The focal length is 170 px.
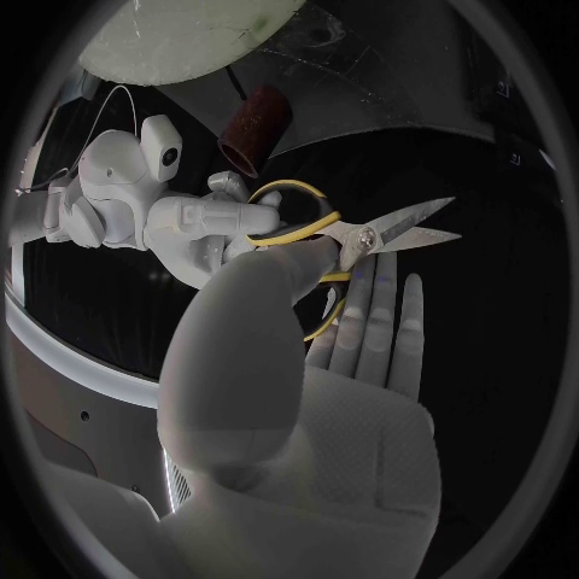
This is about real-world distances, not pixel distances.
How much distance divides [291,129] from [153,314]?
133.1 centimetres

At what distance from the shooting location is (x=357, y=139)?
18.4 cm

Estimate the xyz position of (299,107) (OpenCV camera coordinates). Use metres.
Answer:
(0.013, -0.231, 0.198)

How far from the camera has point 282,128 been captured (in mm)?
217

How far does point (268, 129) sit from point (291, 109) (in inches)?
2.24

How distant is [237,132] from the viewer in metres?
0.19

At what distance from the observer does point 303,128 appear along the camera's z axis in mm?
234

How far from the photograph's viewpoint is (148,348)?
3.379 feet

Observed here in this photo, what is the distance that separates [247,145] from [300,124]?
10.7 cm

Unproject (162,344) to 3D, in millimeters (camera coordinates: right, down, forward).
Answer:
(-1085, 369, 1087)

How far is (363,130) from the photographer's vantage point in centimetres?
16.8

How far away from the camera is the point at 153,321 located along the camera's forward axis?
3.245 feet

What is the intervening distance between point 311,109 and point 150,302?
4.379ft

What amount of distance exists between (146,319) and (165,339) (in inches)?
8.64

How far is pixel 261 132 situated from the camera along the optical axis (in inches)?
7.75

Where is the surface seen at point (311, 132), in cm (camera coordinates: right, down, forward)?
(3.5, -21.9, 23.2)

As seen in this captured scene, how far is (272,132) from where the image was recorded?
207 millimetres
